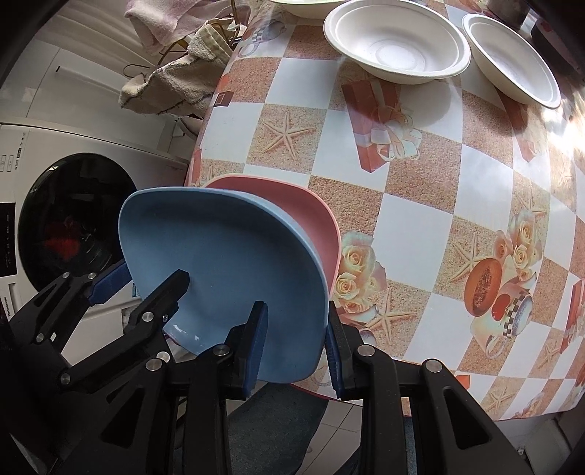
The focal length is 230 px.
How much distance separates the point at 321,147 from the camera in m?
0.177

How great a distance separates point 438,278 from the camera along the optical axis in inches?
6.11

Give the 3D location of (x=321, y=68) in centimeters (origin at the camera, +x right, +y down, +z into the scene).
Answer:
(2.6, -17.8, 16.8)

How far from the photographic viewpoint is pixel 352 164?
0.171m

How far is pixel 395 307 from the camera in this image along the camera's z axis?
0.551ft

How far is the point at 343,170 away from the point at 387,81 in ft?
0.342

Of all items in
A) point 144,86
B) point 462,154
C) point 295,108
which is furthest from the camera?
point 144,86

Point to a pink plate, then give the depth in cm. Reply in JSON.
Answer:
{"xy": [314, 219], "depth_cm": 15.9}

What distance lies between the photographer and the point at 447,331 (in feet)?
0.505

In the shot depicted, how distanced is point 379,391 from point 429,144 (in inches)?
7.20

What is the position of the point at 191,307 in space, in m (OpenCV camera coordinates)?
(-0.079, 0.044, 0.156)

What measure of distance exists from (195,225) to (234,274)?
38 mm

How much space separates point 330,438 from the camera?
2.503 feet

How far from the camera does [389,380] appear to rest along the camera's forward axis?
0.195 feet

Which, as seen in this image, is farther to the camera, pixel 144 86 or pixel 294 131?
pixel 144 86

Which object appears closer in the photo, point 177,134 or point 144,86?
point 144,86

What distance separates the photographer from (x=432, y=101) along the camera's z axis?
142mm

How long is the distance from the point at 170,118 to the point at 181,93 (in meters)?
0.713
